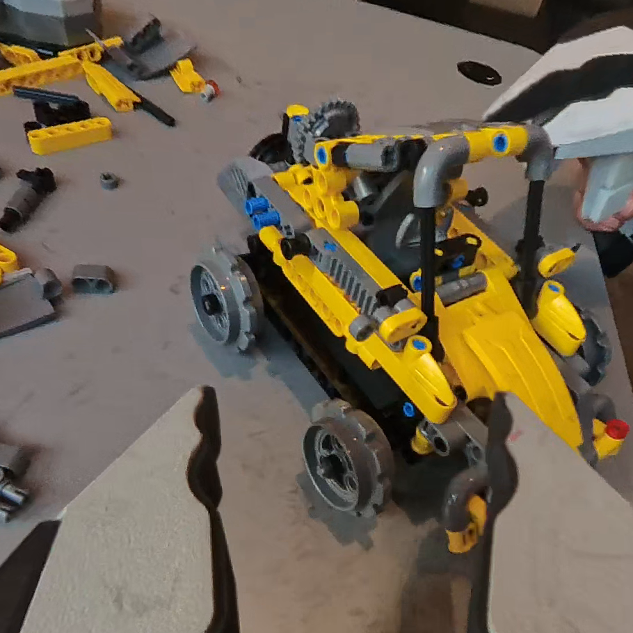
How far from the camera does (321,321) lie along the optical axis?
0.663 ft

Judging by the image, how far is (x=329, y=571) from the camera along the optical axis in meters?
0.167

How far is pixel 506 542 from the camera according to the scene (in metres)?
0.079

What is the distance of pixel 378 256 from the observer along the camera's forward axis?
0.193 meters

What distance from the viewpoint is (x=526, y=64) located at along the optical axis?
0.499 metres

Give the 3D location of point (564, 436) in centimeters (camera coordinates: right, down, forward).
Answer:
(8.1, 4.0, 17.3)

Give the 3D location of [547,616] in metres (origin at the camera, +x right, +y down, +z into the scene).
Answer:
(0.031, 0.039, 0.065)

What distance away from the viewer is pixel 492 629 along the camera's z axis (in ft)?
0.209

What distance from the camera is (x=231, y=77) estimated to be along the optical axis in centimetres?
39.2

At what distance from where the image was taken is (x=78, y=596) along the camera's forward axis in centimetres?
7.3

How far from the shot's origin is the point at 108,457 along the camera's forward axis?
187 mm

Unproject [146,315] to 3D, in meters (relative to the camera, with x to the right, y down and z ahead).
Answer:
(-0.068, 0.003, 0.238)

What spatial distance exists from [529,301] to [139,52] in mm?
292
